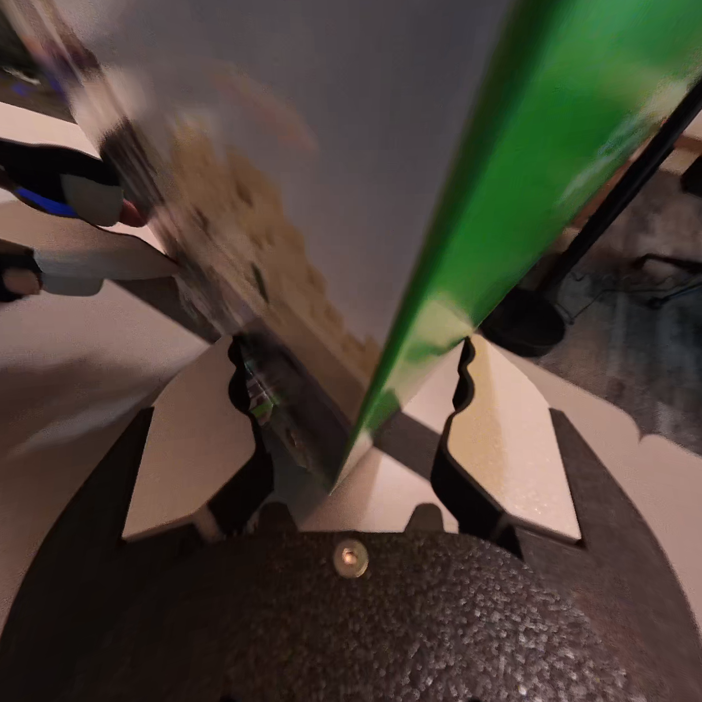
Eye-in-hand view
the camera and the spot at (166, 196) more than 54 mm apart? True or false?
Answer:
true
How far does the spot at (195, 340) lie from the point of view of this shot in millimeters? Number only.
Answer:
305
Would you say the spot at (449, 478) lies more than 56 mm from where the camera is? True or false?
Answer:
true
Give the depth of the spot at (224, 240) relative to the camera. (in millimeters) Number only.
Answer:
88
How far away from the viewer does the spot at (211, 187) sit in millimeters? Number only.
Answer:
76
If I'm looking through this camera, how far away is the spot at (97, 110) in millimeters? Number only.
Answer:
115
